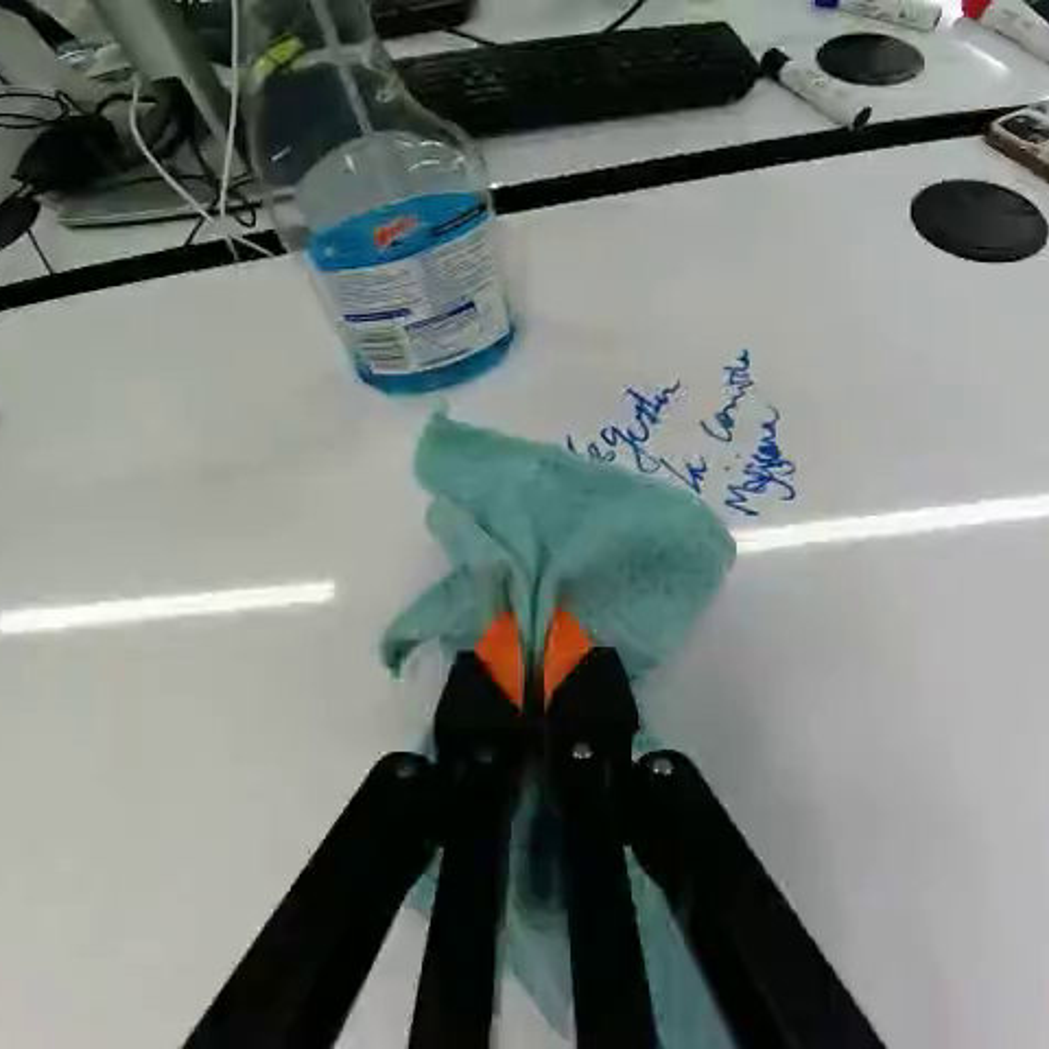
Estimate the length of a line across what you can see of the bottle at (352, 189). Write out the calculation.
Physical span ~ 10.2 cm
Opposite edges: (274, 217), (472, 147)
Apparent span = sqrt((472 - 274)**2 + (217 - 147)**2) = 210 px
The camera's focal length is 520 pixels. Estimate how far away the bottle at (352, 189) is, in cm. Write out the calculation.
Distance from the camera = focal length * physical span / apparent span = 520 * 10.2 / 210 = 25.3 cm
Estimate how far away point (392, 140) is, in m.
0.23
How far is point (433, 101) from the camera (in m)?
0.44
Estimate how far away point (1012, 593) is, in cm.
25.6
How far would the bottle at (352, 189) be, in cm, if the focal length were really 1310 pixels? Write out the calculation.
Distance from the camera = focal length * physical span / apparent span = 1310 * 10.2 / 210 = 63.6 cm
